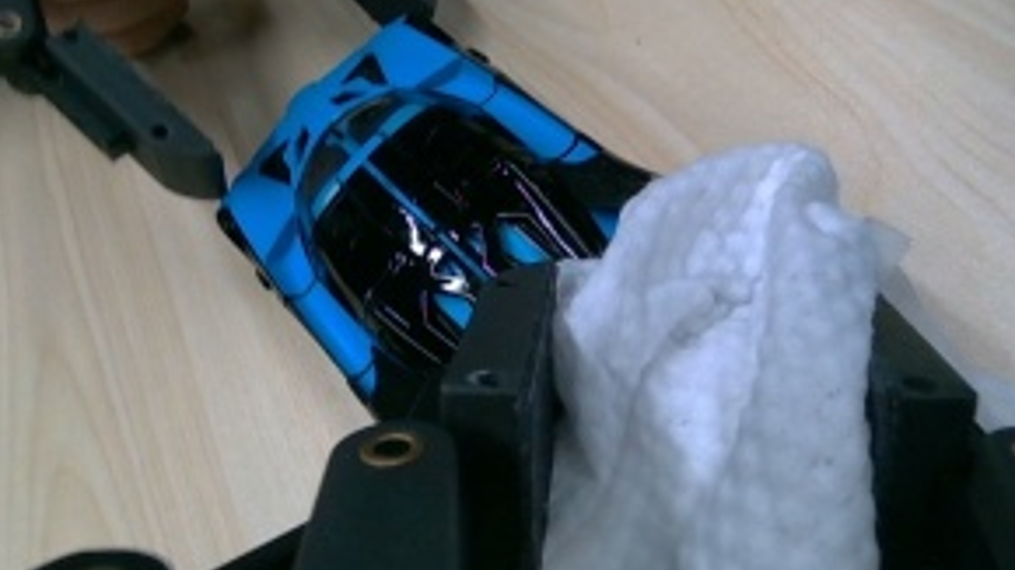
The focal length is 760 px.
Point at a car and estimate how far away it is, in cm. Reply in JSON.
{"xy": [421, 183], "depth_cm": 14.9}
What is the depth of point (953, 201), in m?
0.14
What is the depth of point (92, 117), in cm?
15.9
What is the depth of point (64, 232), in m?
0.22
